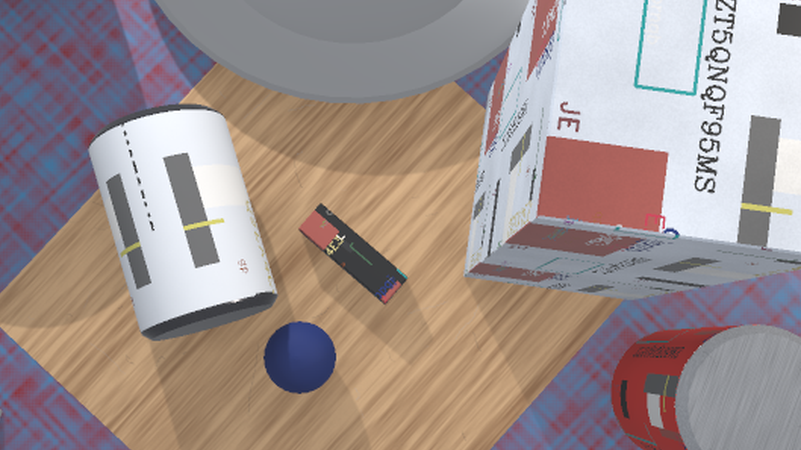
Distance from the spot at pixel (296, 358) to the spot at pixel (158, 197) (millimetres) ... 108
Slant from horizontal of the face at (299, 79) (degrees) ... 28
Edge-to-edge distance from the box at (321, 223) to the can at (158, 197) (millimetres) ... 23
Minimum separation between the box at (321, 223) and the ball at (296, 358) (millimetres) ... 34
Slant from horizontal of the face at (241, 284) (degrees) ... 41
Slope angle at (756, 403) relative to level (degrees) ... 0
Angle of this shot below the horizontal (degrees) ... 81
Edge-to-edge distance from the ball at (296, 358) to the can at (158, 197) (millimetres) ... 12
